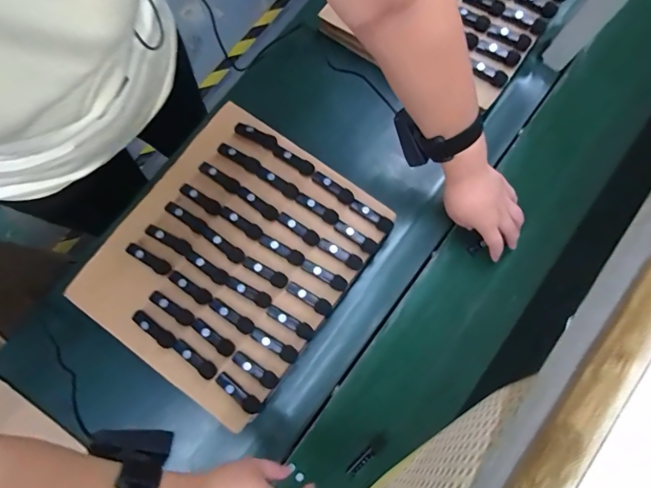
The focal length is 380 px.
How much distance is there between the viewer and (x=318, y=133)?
2.083 feet

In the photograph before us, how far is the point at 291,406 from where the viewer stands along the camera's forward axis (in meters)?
0.53

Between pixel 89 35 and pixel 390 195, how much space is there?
43.3 cm

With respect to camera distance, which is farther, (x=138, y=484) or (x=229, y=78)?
(x=229, y=78)

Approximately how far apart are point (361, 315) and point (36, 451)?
1.295 ft

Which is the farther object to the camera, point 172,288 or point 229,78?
point 229,78

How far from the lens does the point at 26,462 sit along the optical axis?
28.2 centimetres

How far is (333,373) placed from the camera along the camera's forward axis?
0.54 meters

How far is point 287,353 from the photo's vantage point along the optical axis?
47.5 cm

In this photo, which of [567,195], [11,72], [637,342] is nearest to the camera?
[637,342]

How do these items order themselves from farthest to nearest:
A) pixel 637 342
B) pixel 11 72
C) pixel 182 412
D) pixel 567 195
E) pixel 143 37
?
1. pixel 567 195
2. pixel 182 412
3. pixel 143 37
4. pixel 11 72
5. pixel 637 342

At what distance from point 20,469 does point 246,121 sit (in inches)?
17.62

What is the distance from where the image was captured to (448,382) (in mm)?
559

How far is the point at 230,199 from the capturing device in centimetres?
52.4

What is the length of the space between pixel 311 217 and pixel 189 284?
0.601 ft

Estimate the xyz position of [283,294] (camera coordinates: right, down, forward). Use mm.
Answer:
(-54, 66, 492)

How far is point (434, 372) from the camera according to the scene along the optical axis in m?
0.56

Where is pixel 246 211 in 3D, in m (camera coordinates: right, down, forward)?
(-0.108, -0.044, 0.519)

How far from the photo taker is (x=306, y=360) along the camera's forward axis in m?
0.54

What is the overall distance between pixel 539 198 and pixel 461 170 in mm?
351

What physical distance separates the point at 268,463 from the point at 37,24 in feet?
1.40

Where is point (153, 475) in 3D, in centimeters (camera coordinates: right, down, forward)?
(-14.9, 20.2, 32.8)

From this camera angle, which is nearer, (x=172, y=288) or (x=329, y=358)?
(x=172, y=288)
